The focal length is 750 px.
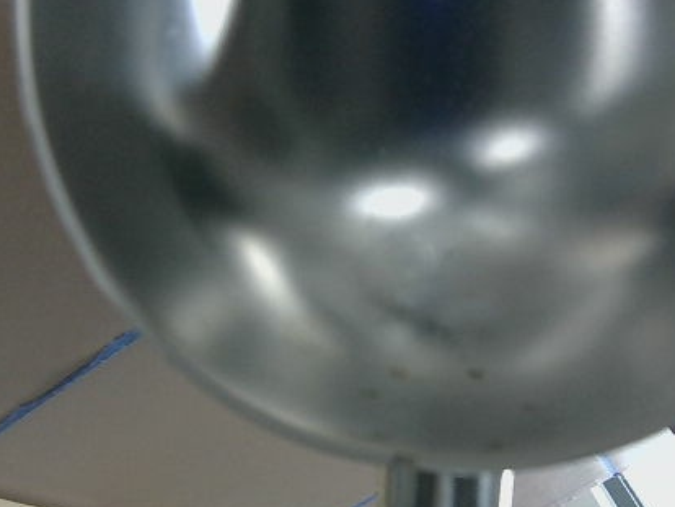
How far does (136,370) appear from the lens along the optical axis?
0.453 m

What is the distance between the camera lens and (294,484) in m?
0.655

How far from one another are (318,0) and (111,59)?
0.110 feet

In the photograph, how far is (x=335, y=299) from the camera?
113mm

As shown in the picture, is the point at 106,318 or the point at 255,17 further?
the point at 106,318

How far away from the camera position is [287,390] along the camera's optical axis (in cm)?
10.0

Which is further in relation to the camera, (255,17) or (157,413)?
(157,413)

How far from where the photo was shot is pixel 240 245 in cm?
11.3

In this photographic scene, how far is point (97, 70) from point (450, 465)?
0.072m

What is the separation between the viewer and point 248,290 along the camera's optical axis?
109mm

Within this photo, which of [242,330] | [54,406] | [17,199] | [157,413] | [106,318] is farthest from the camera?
[157,413]

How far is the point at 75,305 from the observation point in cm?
39.4

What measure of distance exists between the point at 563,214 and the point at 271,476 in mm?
553

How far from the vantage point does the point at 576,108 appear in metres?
0.121

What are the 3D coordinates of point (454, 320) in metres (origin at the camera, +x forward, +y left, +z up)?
(0.113, -0.018, -0.010)

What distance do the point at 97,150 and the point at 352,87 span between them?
4.1 cm

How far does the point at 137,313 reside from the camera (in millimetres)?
99

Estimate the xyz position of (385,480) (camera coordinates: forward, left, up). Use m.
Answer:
(0.096, -0.006, -0.029)

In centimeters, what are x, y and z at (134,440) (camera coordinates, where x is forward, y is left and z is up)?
(50.9, 13.8, -12.7)

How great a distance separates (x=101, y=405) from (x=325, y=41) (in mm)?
392

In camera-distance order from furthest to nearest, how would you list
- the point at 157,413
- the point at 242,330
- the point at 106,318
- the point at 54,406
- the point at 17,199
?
the point at 157,413 → the point at 54,406 → the point at 106,318 → the point at 17,199 → the point at 242,330

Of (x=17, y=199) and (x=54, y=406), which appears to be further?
(x=54, y=406)

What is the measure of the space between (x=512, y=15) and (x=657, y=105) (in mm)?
27
